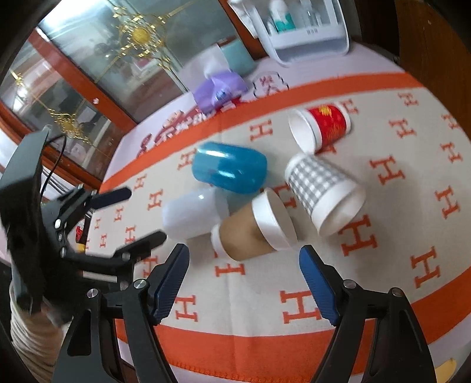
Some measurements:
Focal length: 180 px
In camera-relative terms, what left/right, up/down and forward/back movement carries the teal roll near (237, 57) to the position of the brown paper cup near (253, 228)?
29 mm to the right, 469 mm down and 236 mm back
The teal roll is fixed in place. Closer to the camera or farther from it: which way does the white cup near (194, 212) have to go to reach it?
Farther
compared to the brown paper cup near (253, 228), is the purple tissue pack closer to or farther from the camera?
Farther
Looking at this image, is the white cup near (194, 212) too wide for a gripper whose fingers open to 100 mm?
No
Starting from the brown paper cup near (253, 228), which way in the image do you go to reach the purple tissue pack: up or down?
Up
